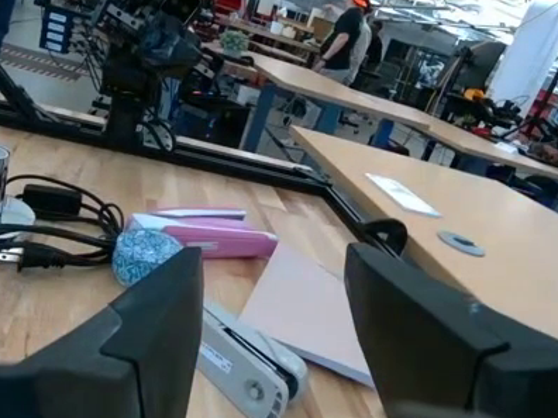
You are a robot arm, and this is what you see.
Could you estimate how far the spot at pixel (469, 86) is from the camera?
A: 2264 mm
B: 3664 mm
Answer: B: 3664 mm
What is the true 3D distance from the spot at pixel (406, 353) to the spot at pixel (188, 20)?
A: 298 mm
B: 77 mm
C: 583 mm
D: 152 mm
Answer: C: 583 mm
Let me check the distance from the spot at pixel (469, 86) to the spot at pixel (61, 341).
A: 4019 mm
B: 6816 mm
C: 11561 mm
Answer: A: 4019 mm
